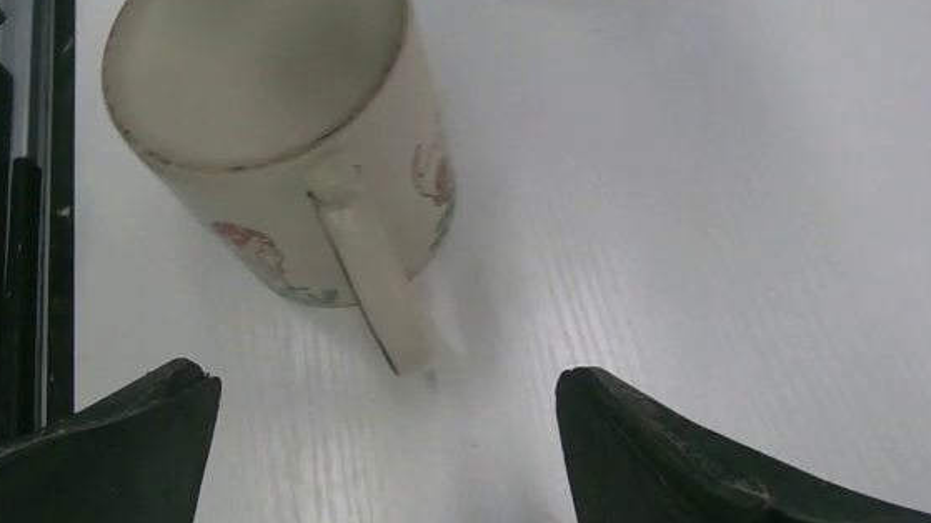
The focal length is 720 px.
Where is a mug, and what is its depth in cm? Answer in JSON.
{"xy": [267, 77], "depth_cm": 21.0}
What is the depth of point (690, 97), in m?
0.301
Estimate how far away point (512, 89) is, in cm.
32.0
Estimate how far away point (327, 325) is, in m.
0.298
